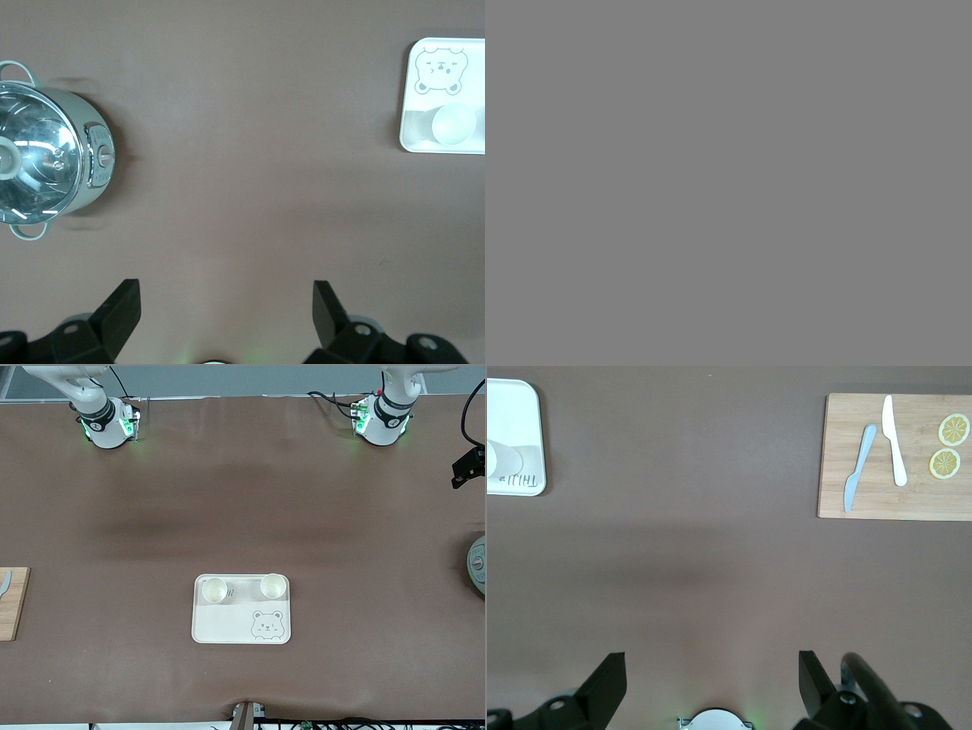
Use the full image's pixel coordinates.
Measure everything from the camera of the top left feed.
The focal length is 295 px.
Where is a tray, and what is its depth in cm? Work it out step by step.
Position in the image: (470, 75)
Opposite edges: (441, 153), (444, 38)
Apparent size = sqrt((444 - 441)^2 + (153 - 38)^2) = 115 px
Actual size ≈ 22.4 cm
Distance from the camera = focal length * actual size / apparent size = 295 * 22.4 / 115 = 57.5 cm
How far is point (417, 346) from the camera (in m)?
0.10
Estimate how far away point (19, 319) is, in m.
0.70
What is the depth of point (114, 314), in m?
0.12
